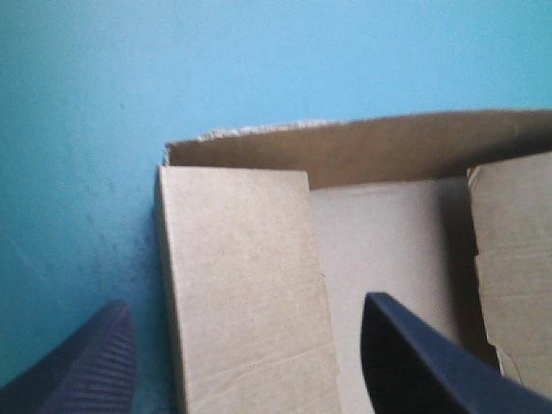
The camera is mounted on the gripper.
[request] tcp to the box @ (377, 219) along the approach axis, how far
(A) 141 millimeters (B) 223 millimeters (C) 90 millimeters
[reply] (B)
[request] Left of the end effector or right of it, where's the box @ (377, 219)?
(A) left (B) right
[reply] (B)
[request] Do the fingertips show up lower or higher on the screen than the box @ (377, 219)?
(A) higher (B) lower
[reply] (B)
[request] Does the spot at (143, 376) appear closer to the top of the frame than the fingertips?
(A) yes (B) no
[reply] (B)
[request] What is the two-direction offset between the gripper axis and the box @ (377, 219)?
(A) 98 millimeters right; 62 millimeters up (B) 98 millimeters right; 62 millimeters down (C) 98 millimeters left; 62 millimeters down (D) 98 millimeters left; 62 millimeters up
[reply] (B)
